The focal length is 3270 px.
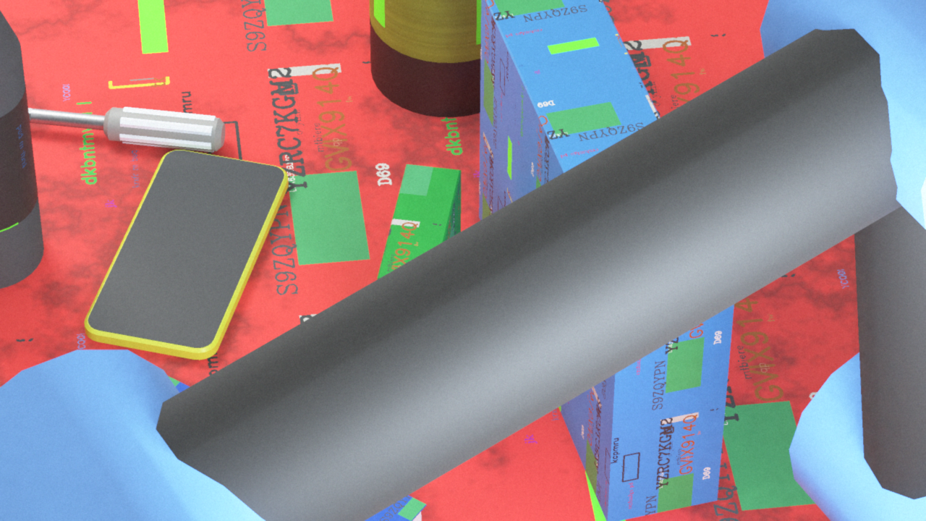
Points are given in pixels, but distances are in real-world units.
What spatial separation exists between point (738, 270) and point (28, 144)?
0.641m

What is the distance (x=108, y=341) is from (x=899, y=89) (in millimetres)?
662

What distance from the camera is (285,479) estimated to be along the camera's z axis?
1.105 meters

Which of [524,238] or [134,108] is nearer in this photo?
[524,238]

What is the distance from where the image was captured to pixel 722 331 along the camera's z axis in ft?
5.059

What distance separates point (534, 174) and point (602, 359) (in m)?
0.498

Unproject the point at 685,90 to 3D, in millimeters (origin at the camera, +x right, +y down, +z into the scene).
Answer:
(126, -96, 1854)

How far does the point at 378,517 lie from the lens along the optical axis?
5.207 ft

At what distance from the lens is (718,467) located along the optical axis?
5.276 ft

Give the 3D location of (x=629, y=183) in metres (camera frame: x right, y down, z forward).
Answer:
(0.058, -0.027, 1.136)

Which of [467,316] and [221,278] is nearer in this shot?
[467,316]

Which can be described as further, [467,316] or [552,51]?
[552,51]

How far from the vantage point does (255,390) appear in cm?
111.3

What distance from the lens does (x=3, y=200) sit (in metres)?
1.694

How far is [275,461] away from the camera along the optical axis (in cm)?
110.3

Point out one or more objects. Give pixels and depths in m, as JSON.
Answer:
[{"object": "phone", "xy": [187, 255], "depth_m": 1.741}]

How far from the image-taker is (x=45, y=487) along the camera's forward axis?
1095 millimetres

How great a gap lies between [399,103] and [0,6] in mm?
250
